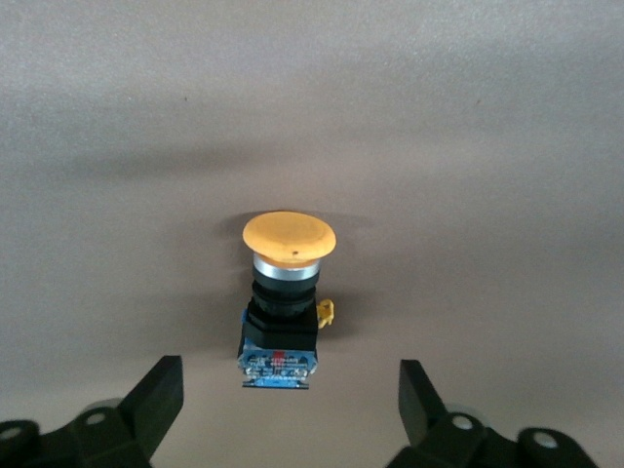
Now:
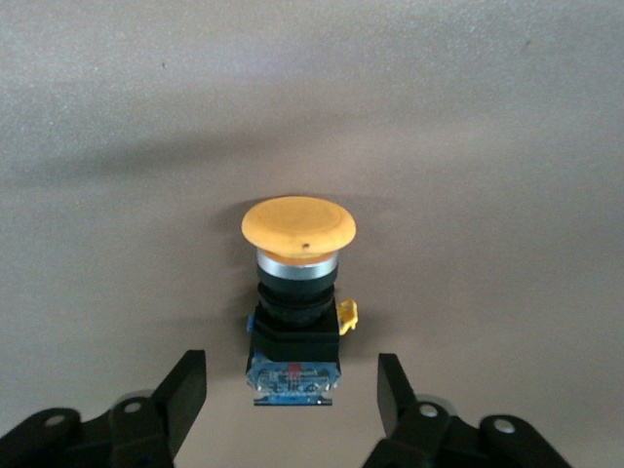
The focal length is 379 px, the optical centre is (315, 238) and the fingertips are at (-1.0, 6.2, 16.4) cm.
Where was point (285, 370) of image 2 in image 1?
[271, 357]
